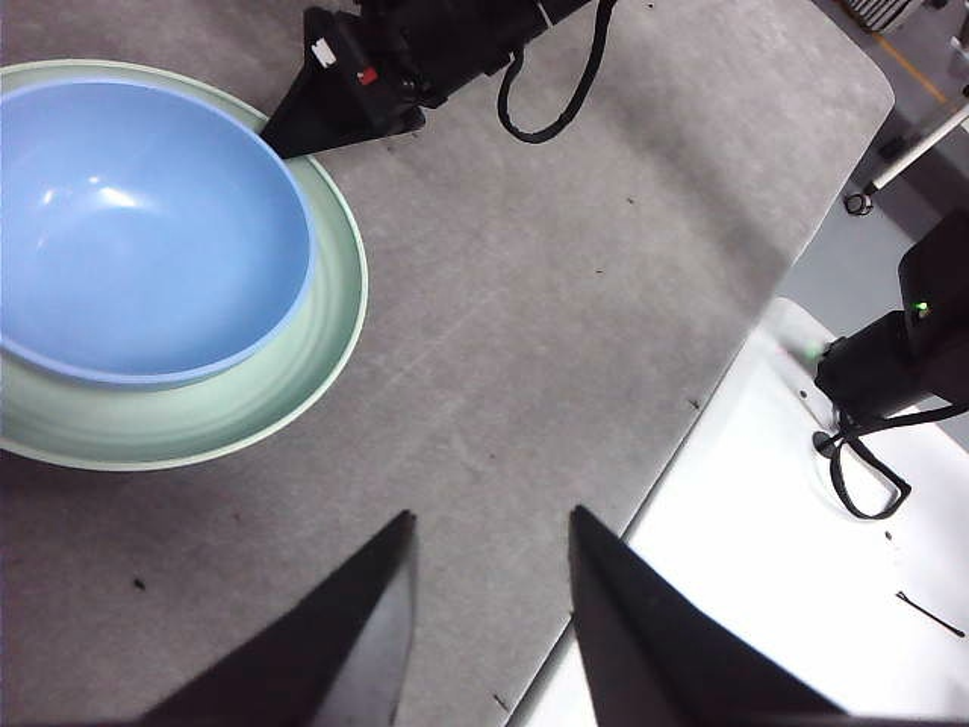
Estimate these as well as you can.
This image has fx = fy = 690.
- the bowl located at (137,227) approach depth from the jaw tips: 20 centimetres.
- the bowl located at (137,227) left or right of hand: Left.
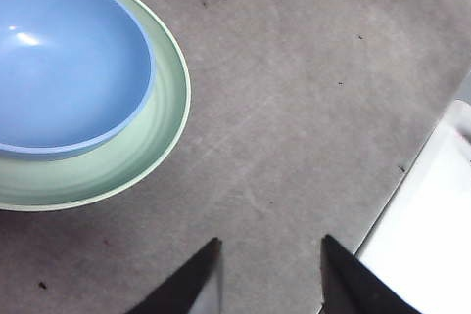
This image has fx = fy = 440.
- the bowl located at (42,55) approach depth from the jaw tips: 20 centimetres.
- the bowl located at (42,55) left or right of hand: Left.
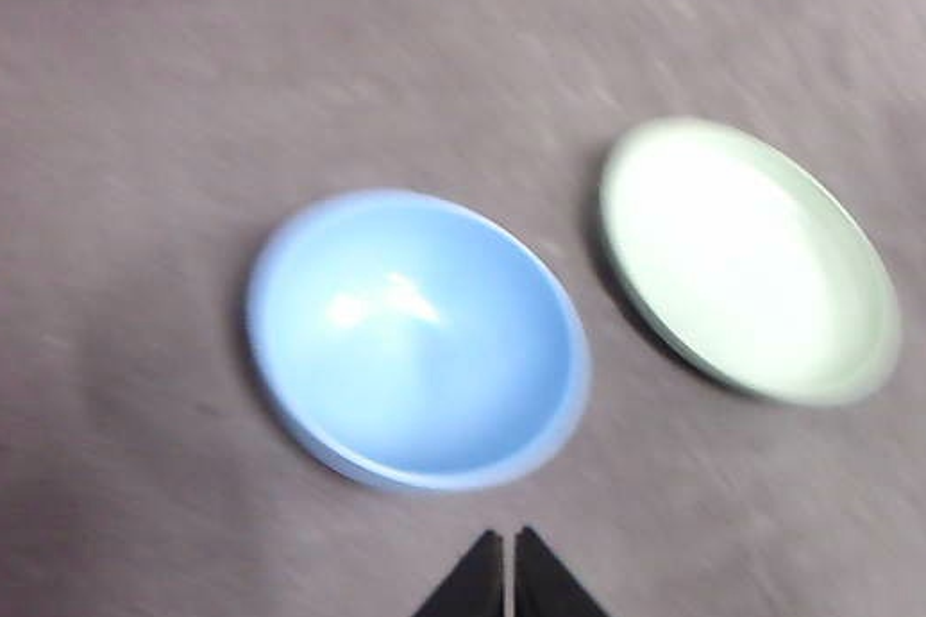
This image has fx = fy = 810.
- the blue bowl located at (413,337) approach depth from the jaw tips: 25 centimetres.
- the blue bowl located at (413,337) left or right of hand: Left.
